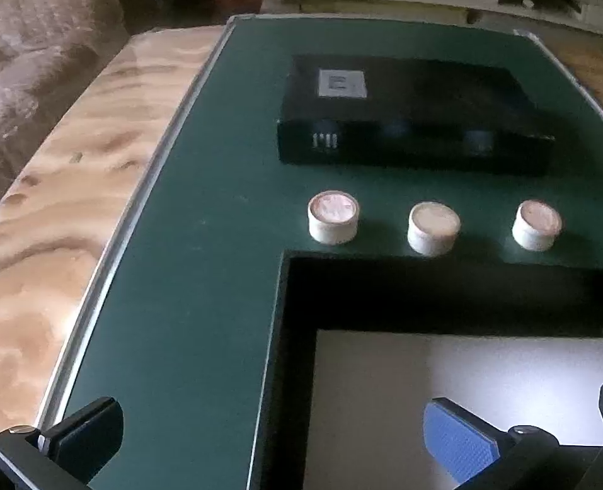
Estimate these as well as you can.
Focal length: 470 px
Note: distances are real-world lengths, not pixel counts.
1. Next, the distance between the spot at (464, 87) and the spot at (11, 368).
I get 49.1 centimeters.
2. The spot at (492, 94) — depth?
Depth: 44.5 centimeters.
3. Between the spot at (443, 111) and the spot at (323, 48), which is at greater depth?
The spot at (323, 48) is further away.
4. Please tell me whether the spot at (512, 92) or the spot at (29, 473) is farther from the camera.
The spot at (512, 92) is the farther one.
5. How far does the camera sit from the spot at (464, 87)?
Its depth is about 45.6 centimeters.
